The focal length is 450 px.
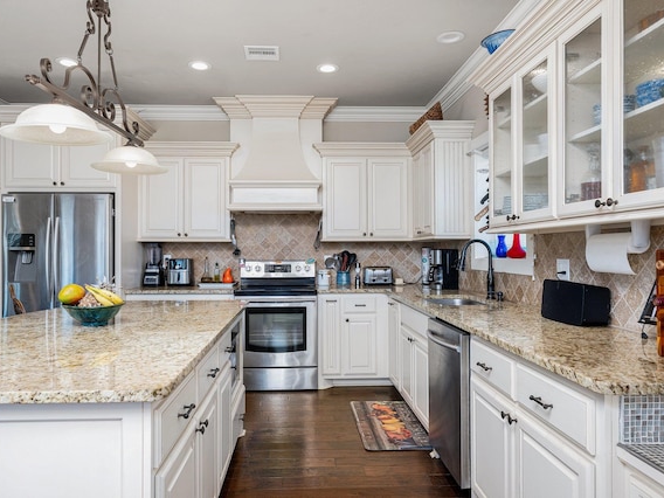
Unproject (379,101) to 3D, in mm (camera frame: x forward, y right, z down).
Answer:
(4336, 455, -1429)

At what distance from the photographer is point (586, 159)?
175cm

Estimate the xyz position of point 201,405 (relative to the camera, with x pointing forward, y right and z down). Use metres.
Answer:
(1.68, -0.49, 0.59)

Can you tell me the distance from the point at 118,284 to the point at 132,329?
6.79ft

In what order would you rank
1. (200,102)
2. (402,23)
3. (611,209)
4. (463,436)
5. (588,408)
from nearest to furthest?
(588,408)
(611,209)
(463,436)
(402,23)
(200,102)

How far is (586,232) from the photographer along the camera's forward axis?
6.99 feet

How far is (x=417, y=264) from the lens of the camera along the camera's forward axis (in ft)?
15.1

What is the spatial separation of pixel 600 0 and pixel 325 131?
3.17 meters

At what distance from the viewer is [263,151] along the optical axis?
13.8ft

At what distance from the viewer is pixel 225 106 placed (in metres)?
4.19

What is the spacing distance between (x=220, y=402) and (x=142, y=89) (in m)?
3.09

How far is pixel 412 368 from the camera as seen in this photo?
3141mm

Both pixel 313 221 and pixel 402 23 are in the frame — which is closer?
pixel 402 23

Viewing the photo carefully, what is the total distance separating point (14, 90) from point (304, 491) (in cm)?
415

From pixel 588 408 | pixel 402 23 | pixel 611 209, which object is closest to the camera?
pixel 588 408

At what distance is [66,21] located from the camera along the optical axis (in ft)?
9.13

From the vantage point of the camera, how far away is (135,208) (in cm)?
406

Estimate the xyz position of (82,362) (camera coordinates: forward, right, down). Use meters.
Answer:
(1.31, -0.74, 0.34)

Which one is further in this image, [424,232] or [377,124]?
[377,124]

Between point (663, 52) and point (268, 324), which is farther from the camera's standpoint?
point (268, 324)

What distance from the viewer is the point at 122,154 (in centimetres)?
214

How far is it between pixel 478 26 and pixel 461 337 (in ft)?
6.66

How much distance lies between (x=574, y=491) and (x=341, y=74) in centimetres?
323
